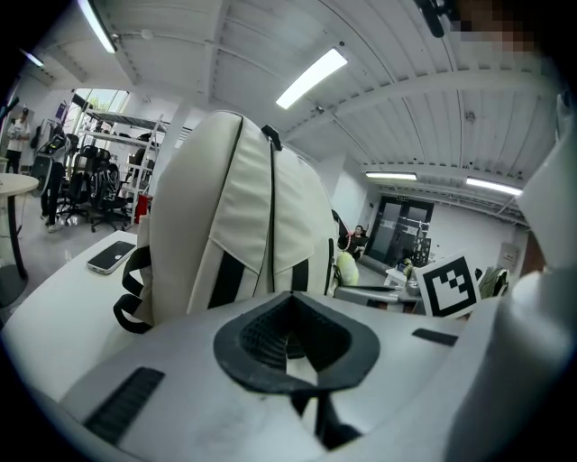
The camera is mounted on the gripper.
If you measured straight from the spot at x=371, y=246 to the spot at x=311, y=150 with a ruler, what would you get in meters? Roughly is fine. Leave out the unit.
Answer: 3.8
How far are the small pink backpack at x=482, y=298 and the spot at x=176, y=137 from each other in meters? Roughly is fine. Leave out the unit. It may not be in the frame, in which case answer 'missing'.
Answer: missing
Tell me the distance between the camera and the spot at x=368, y=167. Give it in meters. Roughly is fine. Leave out the unit.
Answer: 3.2
